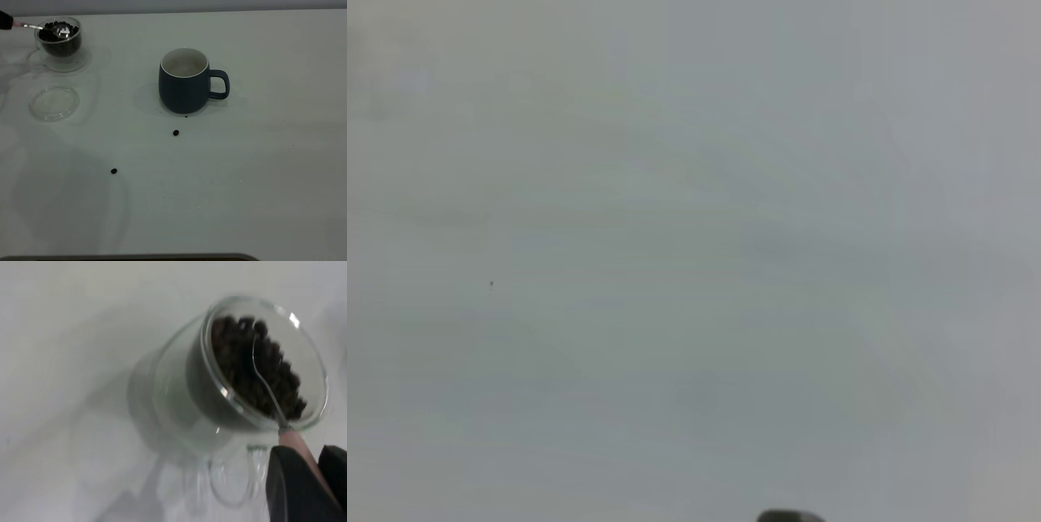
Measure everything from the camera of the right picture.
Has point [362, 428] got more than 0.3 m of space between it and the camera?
Yes.
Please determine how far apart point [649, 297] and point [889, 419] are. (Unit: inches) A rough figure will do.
The distance is about 5 in.
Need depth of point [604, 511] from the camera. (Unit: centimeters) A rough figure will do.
46 cm from the camera.
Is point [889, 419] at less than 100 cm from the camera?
Yes.
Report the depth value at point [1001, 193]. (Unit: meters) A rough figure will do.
The depth is 0.57 m.
